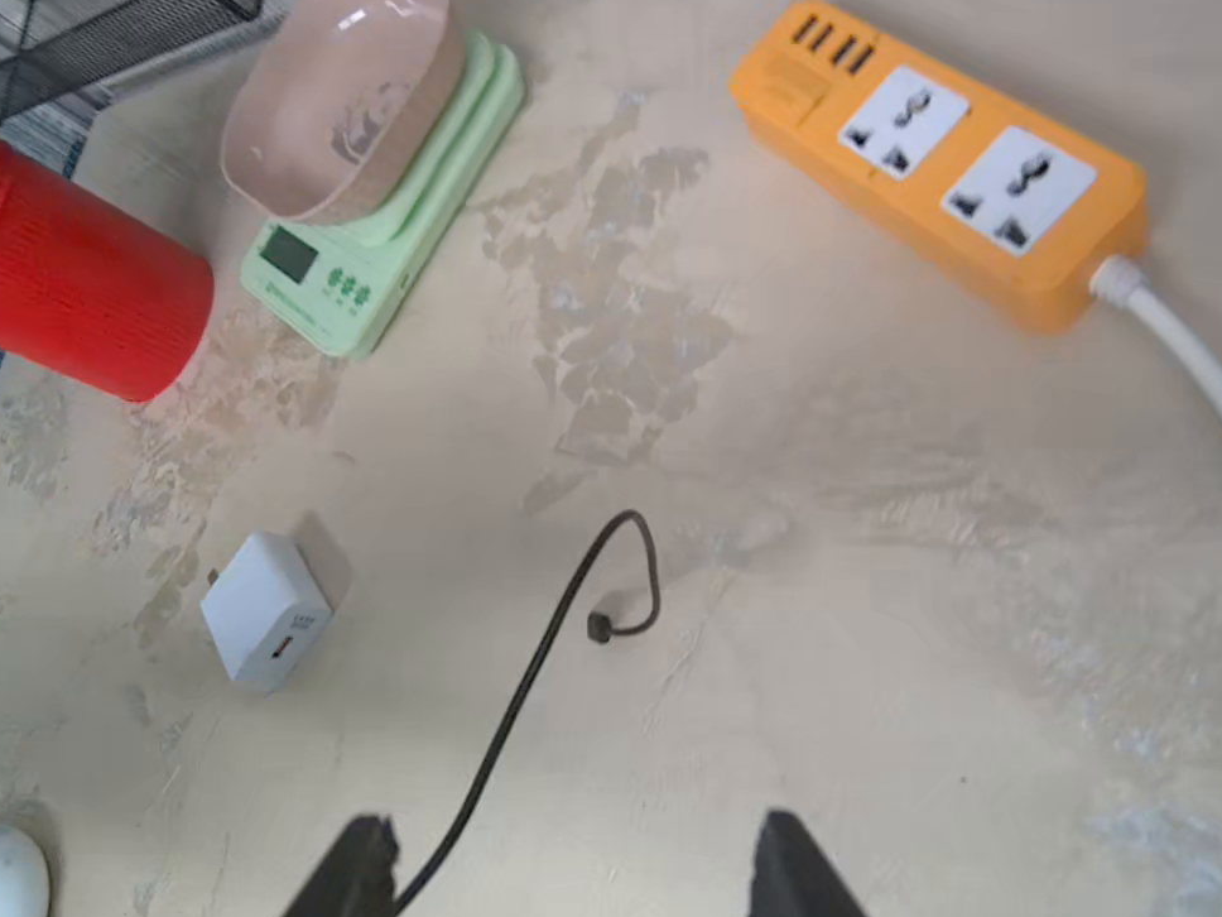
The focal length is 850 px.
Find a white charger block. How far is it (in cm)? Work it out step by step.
Pixel: (263, 605)
Edge pixels: (218, 576), (308, 647)
Apparent size = sqrt((308 - 218)^2 + (647 - 576)^2) = 115 px
Real size ≈ 5.9 cm
Depth = focal length * real size / apparent size = 850 * 5.9 / 115 = 43.6 cm
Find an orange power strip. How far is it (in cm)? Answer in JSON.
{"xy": [970, 173], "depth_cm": 29.2}
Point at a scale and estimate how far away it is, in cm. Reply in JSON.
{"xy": [330, 274], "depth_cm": 48.0}
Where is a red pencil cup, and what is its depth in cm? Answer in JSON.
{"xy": [44, 268], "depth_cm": 49.0}
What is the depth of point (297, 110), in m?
0.513
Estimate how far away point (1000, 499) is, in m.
0.281
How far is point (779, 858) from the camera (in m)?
0.086
